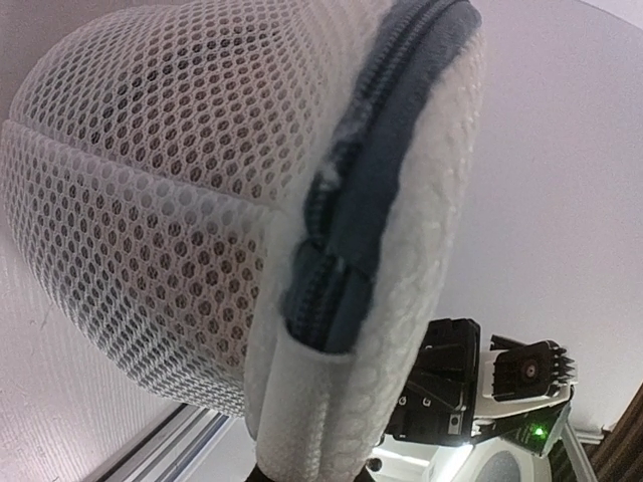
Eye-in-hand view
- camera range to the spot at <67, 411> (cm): 13.7
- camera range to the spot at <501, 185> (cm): 64.6
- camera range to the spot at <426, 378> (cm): 21.1
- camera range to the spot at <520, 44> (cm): 57.0
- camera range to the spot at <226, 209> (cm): 6.3
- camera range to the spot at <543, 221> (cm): 63.0
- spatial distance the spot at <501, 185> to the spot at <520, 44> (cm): 32.1
